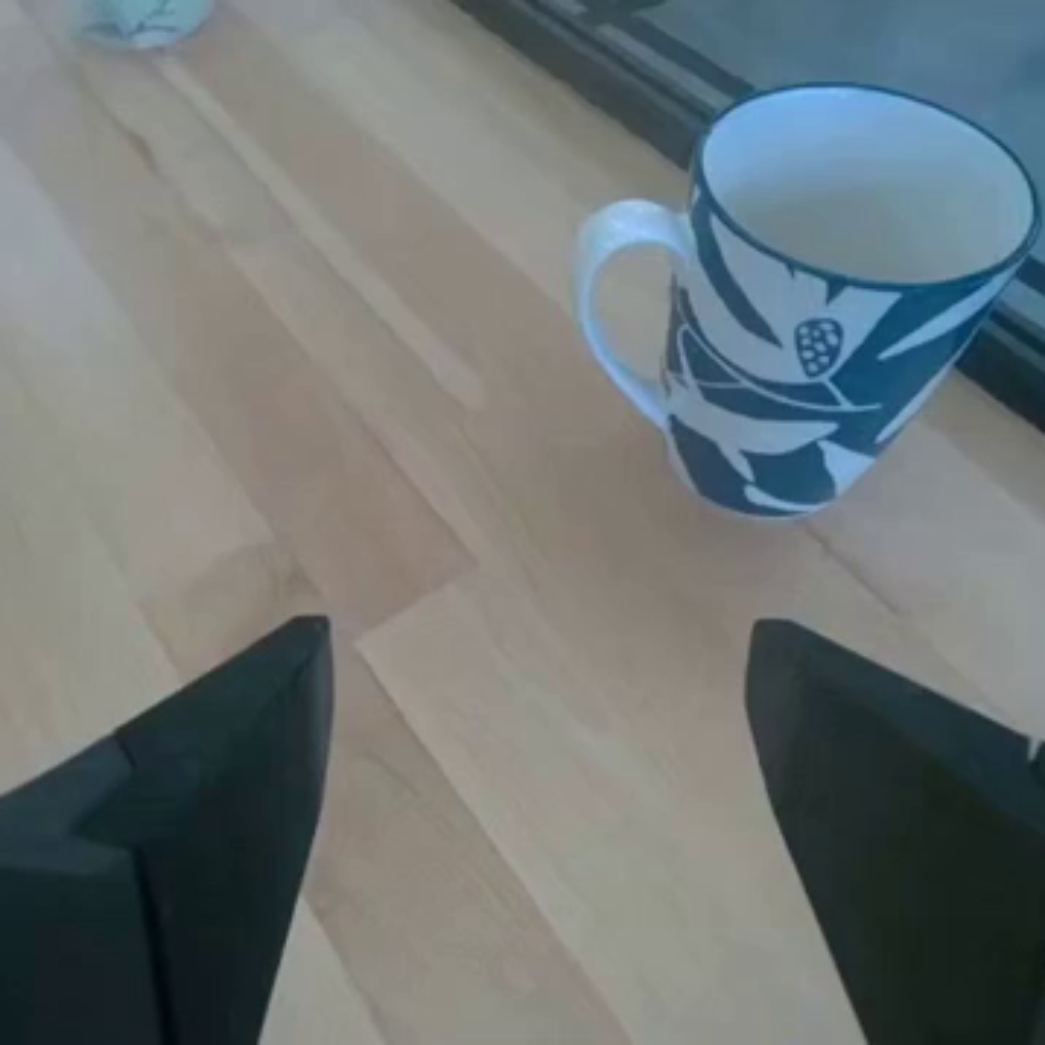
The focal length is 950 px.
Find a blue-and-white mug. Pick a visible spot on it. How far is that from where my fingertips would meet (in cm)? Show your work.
Where the fingertips would meet: at (547, 681), depth ≈ 10.9 cm
Blue-and-white mug: at (839, 287), depth ≈ 22.0 cm
Forward = object depth − fingertip depth = 22.0 − 10.9 = 11.1 cm
Right of the fingertips ≈ 7.9 cm
Down from the fingertips ≈ -7.3 cm
Straight-line distance = √(forward² + right² + down²) = √(11.1² + 7.9² + (-7.3)²) = 15.5 cm
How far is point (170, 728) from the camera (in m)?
0.077
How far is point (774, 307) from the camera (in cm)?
23.6
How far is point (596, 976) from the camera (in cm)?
22.9
